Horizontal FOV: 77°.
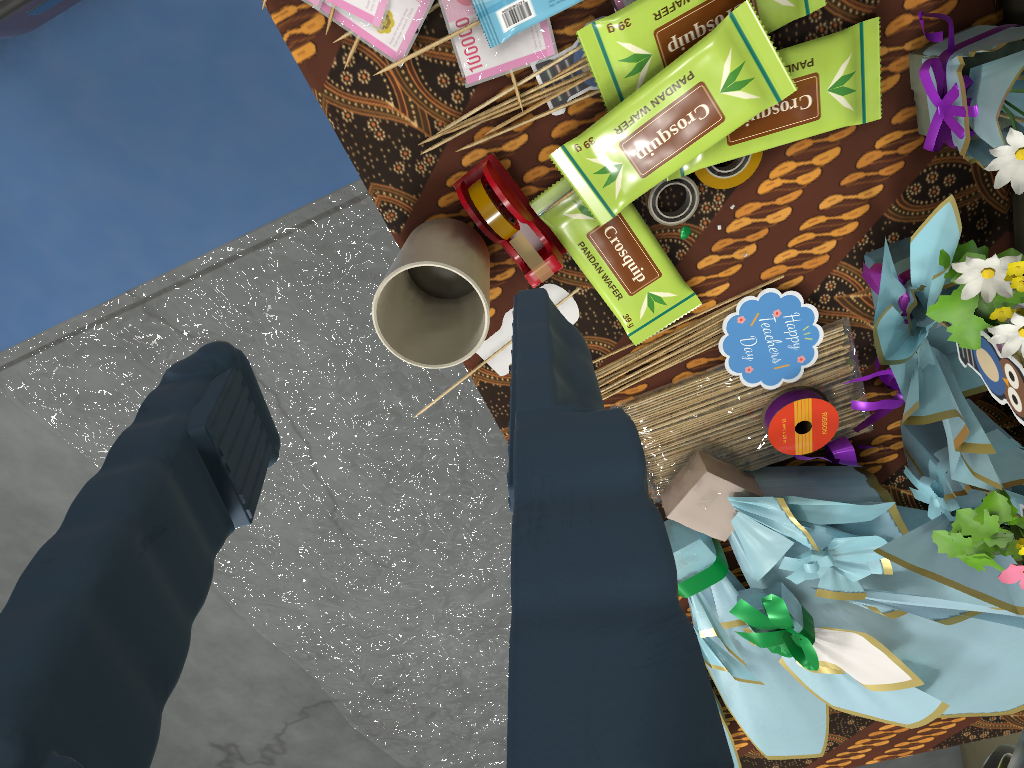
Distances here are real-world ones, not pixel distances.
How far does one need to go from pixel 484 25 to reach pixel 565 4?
5.4 centimetres

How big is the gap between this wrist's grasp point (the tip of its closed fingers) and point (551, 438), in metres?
0.084

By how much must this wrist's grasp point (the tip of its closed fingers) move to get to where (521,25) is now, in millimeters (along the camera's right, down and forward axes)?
(4, -225, 230)

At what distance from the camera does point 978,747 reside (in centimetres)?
121.2

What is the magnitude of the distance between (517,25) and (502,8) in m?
0.014

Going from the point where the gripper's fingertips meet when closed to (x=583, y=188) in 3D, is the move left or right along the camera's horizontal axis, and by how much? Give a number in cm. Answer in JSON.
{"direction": "right", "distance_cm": 5.0}

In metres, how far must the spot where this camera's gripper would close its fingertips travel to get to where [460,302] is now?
0.351

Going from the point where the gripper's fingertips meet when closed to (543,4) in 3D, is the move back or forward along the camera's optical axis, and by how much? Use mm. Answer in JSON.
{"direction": "forward", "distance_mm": 225}

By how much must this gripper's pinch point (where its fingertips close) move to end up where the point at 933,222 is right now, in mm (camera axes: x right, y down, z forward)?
(248, -85, 190)

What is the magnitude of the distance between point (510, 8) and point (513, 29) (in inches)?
0.48

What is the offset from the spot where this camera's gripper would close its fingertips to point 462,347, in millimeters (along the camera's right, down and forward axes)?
(-39, -15, 273)

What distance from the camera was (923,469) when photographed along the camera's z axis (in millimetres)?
592

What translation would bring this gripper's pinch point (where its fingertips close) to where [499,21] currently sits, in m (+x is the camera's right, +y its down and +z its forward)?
(-0.011, -0.228, 0.231)

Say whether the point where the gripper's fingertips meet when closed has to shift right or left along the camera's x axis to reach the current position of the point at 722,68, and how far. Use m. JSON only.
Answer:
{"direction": "right", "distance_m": 0.134}

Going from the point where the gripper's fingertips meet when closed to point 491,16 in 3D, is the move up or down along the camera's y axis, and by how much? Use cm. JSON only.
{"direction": "up", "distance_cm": 23.1}

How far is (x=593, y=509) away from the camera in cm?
9.5

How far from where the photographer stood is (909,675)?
642 millimetres

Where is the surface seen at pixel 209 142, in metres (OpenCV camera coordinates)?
(-0.347, -0.277, 0.739)

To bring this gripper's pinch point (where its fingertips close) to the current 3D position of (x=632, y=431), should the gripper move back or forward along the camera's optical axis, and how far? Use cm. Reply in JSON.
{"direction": "back", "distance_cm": 8.3}

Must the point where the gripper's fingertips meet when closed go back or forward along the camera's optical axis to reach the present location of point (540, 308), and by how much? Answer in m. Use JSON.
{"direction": "back", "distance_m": 0.024}
